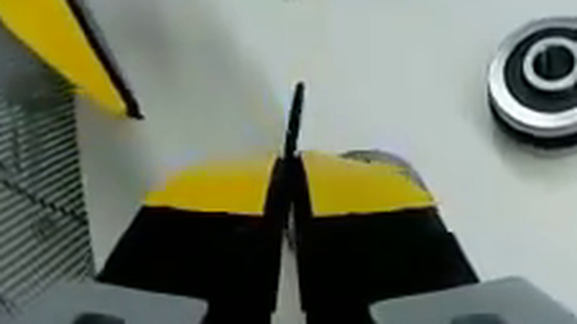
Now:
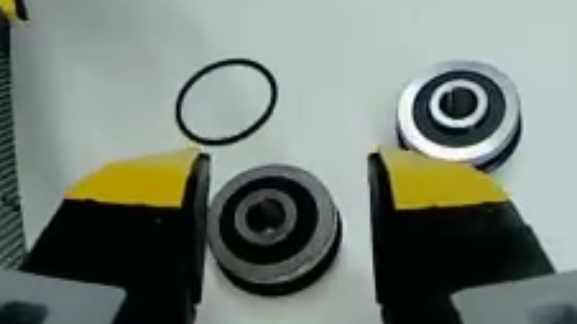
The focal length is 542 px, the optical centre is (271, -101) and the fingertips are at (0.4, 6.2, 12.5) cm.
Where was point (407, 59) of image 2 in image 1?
[488, 27]
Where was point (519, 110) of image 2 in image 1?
out of view
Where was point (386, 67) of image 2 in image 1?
[470, 36]
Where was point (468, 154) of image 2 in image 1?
[565, 120]
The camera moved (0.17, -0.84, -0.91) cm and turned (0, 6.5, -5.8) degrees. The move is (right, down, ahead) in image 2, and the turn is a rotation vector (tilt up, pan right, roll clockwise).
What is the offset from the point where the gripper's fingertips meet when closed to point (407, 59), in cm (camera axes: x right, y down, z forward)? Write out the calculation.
Match in image 1: (488, 27)
Lens distortion: too large to triangulate
Depth by eye: about 20.8 cm
Right of the camera: about 5.5 cm
Down from the camera: about 6.5 cm
From the fingertips = (right, down, depth) - fingertips = (5.5, 6.5, 20.8) - (0.4, 6.2, 12.5) = (5.1, 0.3, 8.3) cm
If I closed now, would that point be between the fingertips? no
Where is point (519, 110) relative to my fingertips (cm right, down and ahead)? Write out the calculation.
Match in image 1: out of view, so can't triangulate
Depth by eye: about 15.5 cm
Right of the camera: about 8.2 cm
Down from the camera: about 7.0 cm
From the fingertips = (right, down, depth) - fingertips = (8.2, 7.0, 15.5) - (0.4, 6.2, 12.5) = (7.8, 0.8, 3.0) cm
If I closed now, would that point be between the fingertips? no
